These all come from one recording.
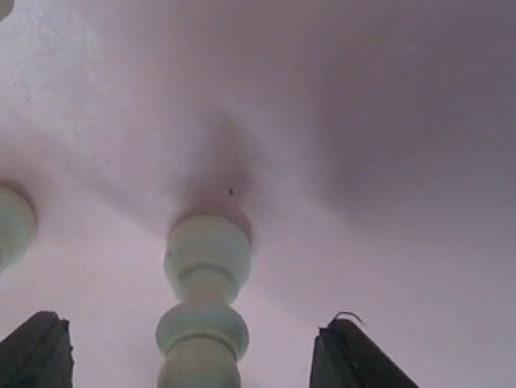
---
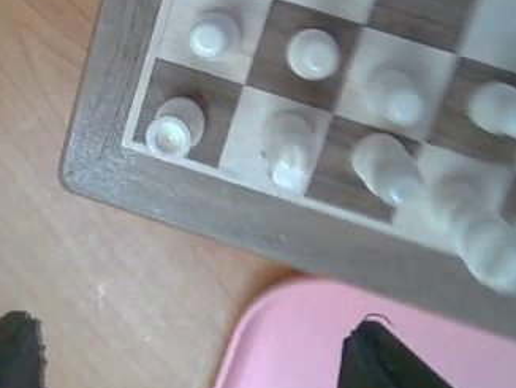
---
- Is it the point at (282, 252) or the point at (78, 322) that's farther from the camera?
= point at (78, 322)
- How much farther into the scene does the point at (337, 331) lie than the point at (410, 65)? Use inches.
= 2.0
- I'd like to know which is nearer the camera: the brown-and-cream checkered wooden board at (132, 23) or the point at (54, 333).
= brown-and-cream checkered wooden board at (132, 23)
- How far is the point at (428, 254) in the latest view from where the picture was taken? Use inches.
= 8.6
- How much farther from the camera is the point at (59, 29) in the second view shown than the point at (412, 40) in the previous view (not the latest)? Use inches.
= 4.9
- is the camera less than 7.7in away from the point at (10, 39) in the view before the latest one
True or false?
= true
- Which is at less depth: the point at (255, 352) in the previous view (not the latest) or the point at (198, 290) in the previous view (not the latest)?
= point at (198, 290) in the previous view (not the latest)
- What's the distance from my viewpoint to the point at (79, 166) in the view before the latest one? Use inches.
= 4.4
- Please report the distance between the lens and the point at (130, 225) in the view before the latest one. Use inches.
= 4.7
